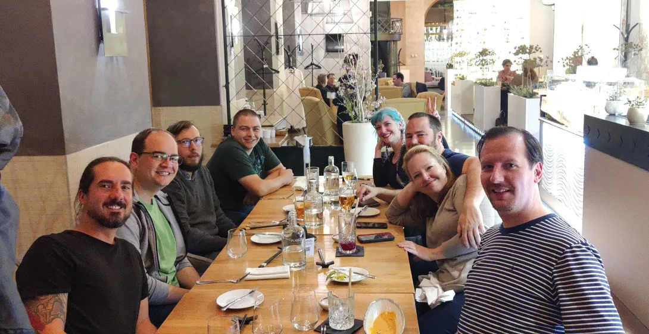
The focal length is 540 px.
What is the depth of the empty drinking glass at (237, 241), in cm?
233.6
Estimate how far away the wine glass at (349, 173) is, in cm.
355.3
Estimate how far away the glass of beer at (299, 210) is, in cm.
289.5
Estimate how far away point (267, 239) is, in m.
2.59
